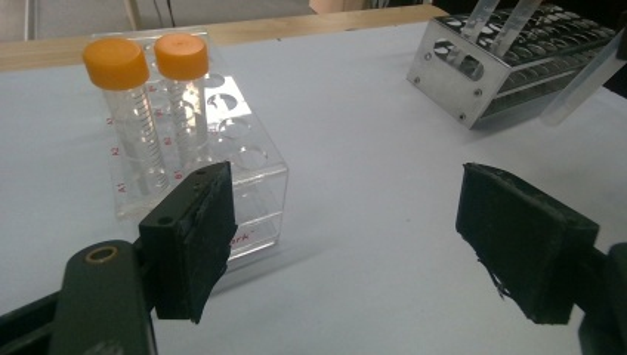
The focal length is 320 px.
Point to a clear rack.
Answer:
[222, 148]

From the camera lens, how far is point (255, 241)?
0.660 ft

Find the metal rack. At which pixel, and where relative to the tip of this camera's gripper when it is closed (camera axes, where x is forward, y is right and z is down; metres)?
(473, 82), offset (0.203, 0.149, -0.096)

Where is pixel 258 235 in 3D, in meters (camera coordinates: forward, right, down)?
(0.197, -0.034, 0.036)

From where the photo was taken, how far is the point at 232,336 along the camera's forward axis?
17.3 centimetres

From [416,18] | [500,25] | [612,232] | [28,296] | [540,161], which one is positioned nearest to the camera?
[28,296]

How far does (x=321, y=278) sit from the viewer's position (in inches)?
7.96

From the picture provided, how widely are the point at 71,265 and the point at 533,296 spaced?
96mm

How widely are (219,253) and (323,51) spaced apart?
36.5cm

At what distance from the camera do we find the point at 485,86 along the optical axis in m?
0.306

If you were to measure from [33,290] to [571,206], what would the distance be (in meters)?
0.397

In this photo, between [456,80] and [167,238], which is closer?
[167,238]

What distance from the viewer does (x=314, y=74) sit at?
36.1 cm

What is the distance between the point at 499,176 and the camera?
0.084 m

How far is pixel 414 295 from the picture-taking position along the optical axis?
0.672 feet

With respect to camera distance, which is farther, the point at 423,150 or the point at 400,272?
the point at 423,150

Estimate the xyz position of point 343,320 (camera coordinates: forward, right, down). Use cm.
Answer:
(18.7, 1.8, 8.3)

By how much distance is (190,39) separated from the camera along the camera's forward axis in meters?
0.136

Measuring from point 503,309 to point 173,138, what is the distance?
0.226 m
